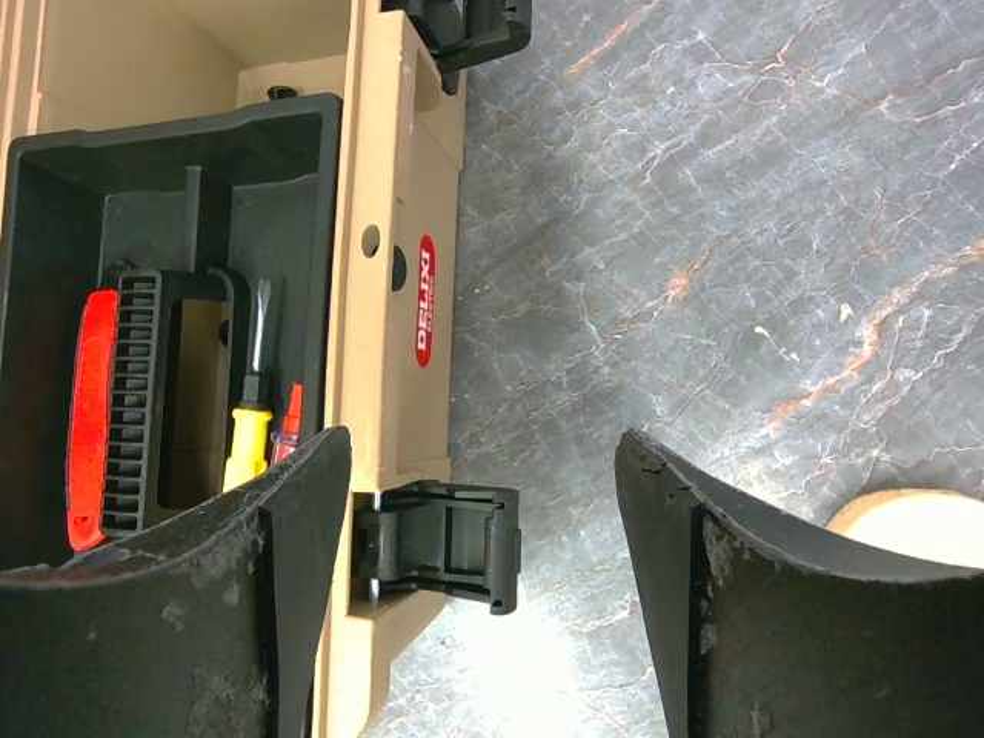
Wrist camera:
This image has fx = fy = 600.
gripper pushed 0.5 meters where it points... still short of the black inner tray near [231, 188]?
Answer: nope
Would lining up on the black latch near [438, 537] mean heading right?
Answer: nope
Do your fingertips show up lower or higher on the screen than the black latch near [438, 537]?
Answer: The fingertips are higher in the picture.
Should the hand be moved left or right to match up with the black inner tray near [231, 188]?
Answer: I'd say left.
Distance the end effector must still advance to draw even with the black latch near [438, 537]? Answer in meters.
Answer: Around 0.038 meters to go.
